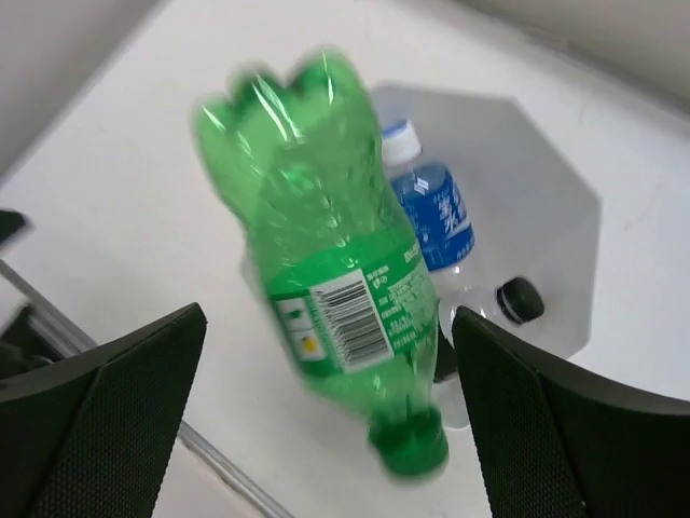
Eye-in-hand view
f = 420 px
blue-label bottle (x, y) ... (431, 210)
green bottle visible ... Y.
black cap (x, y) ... (519, 300)
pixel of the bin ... (550, 205)
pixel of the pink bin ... Pink bin not found.
